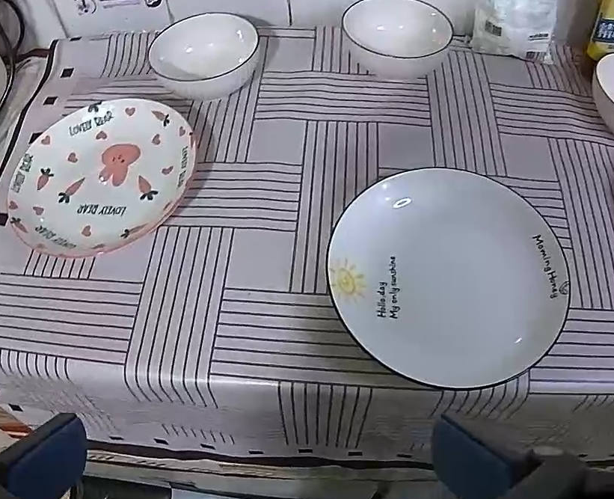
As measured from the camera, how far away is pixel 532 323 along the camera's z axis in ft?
1.49

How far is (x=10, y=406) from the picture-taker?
0.54 meters

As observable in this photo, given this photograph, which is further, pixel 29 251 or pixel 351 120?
pixel 351 120

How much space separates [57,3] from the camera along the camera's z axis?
0.63 metres

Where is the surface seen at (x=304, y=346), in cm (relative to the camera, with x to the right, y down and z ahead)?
(-0.1, 7.8, 45.4)

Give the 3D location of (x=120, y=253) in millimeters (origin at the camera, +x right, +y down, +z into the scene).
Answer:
(-173, 2, 505)

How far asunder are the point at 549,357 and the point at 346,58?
1.323 feet

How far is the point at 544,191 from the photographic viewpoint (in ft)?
1.77

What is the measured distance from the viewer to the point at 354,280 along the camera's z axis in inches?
18.43

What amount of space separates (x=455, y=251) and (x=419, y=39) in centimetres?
28.9

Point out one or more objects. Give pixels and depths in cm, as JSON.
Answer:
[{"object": "striped cloth", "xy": [232, 306], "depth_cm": 47.4}, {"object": "sun plate", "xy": [449, 280], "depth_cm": 48.0}, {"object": "pink plate", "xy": [103, 179], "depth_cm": 55.3}]

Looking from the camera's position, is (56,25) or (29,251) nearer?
(29,251)

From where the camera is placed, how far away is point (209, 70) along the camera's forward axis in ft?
2.08

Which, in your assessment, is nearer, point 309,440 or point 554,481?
point 554,481

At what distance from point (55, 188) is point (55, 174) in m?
0.02

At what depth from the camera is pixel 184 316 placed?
470 millimetres

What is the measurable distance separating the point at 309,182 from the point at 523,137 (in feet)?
0.80

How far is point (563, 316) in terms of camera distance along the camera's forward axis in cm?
44.2
